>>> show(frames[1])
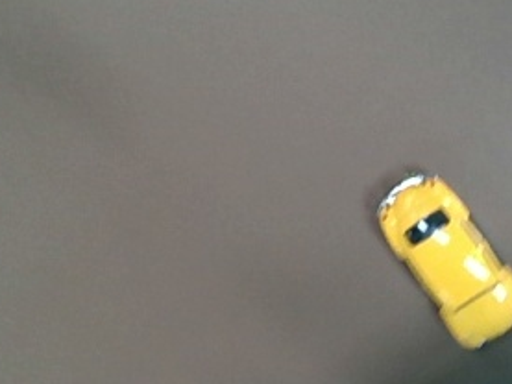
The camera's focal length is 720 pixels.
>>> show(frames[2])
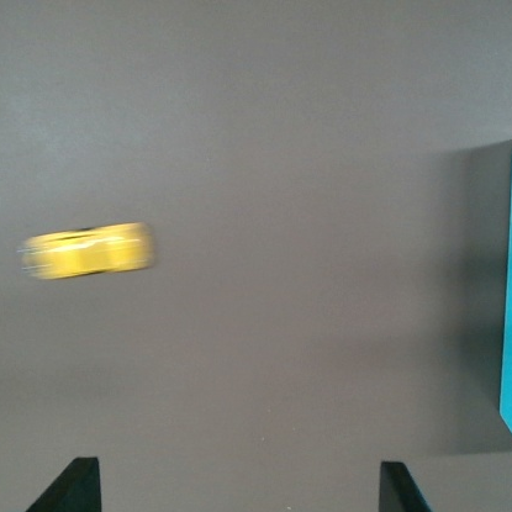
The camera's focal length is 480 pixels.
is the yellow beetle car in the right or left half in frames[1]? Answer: right
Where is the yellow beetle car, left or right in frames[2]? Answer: left
